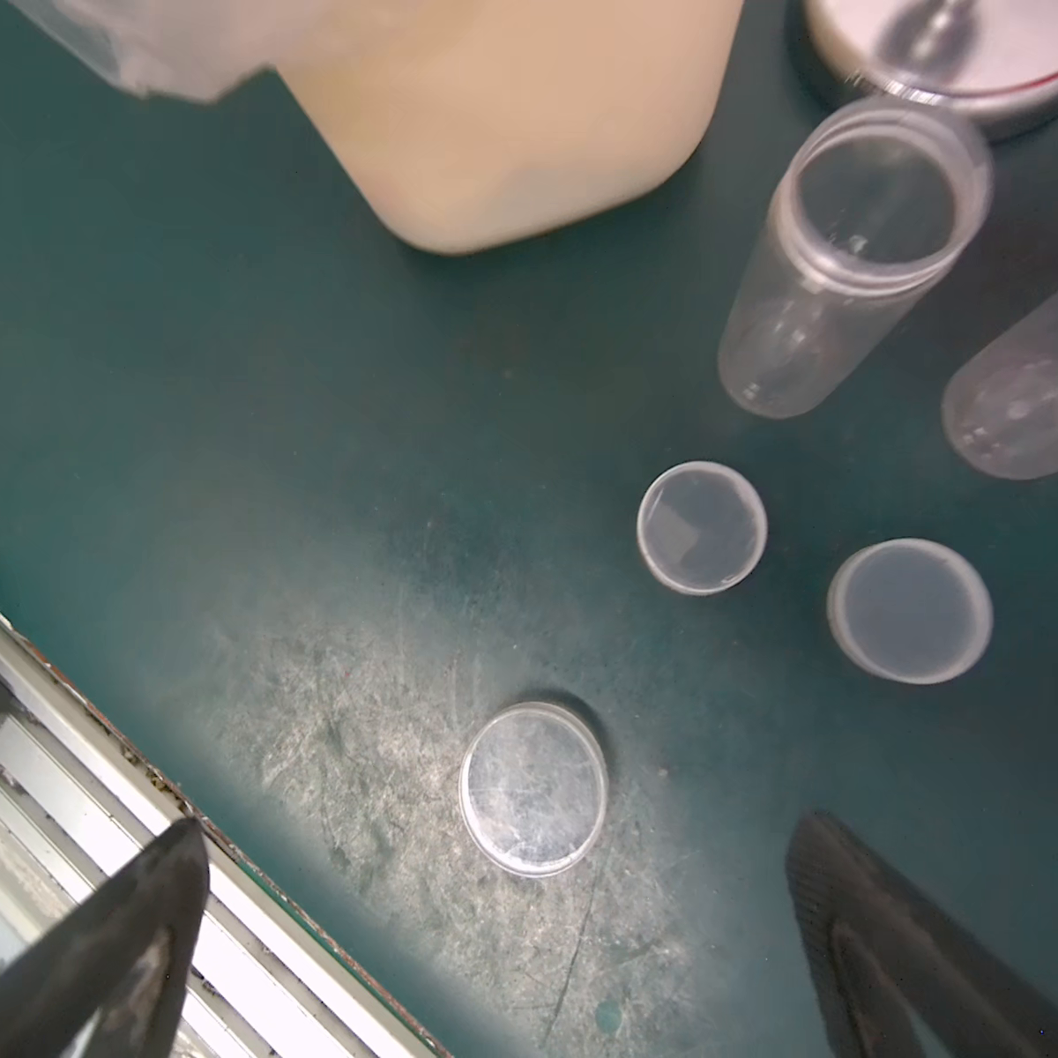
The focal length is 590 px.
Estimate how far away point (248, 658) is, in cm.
30.6
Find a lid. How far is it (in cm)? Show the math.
Location: (535, 773)
Endpoints: (459, 789), (607, 789)
Size in the image = 607 - 459 = 148 px
True size: about 6.7 cm
Depth = focal length * true size / size in the image = 590 * 6.7 / 148 = 26.7 cm
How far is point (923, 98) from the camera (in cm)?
27.3
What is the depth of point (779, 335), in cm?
22.0
